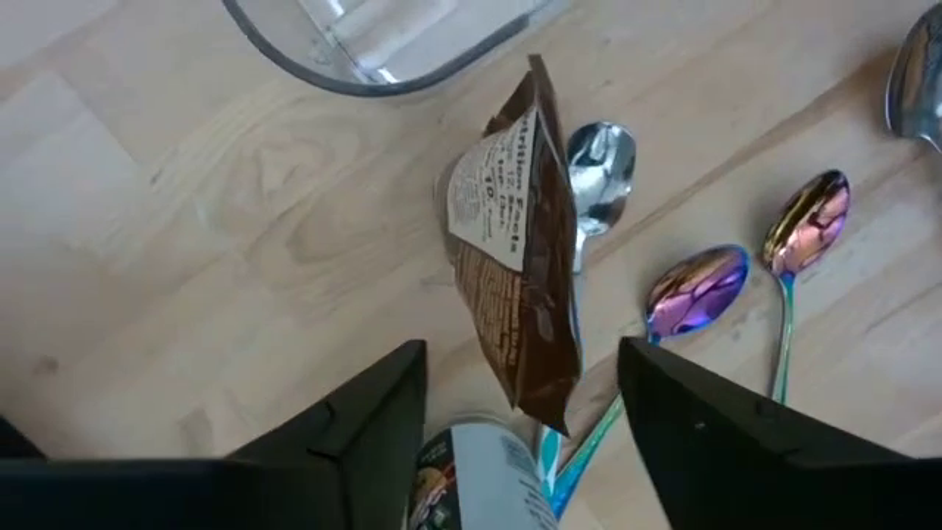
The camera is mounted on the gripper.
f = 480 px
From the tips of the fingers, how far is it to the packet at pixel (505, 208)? 33 millimeters.
